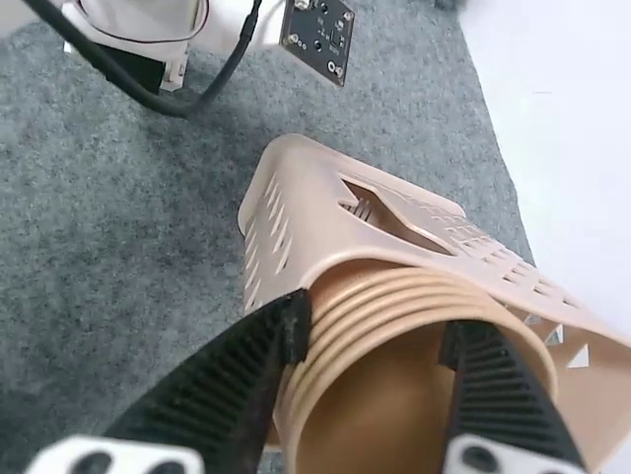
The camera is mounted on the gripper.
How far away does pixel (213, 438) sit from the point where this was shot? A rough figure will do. 8 cm
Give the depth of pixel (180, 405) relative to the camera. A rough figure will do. 9 cm
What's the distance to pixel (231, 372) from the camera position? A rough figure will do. 10 cm
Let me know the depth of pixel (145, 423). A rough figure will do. 8 cm
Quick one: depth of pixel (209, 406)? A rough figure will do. 9 cm
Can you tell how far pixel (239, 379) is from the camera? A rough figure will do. 10 cm
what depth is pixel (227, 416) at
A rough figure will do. 9 cm
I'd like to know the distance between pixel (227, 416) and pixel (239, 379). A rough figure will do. 1 cm
